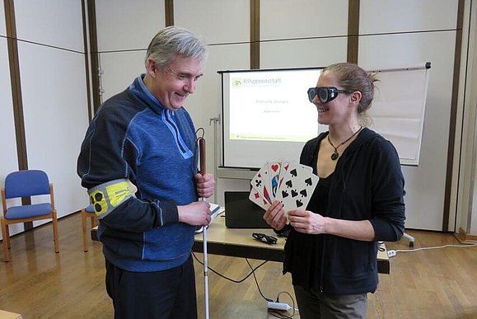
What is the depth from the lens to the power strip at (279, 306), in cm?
269.5
